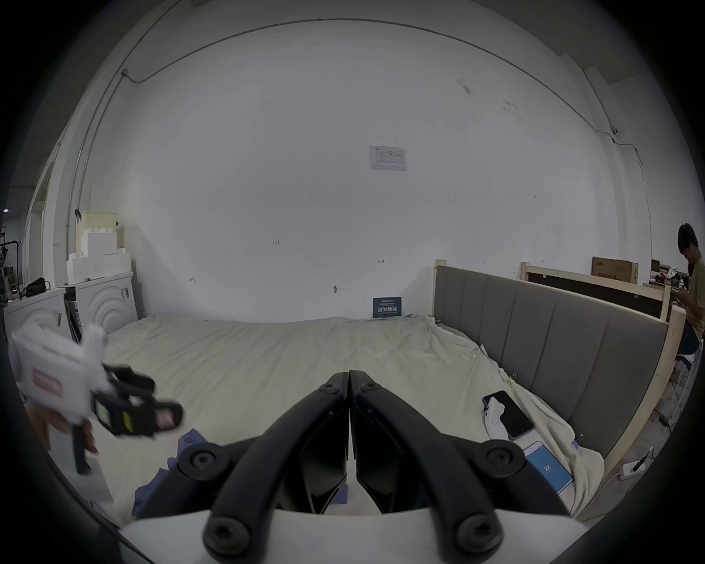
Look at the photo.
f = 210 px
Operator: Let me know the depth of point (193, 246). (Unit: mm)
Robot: 1111
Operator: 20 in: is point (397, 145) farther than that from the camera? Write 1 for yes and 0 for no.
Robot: 1
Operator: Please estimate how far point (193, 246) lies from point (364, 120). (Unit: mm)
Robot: 1374
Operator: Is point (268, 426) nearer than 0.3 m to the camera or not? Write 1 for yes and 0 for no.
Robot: 0
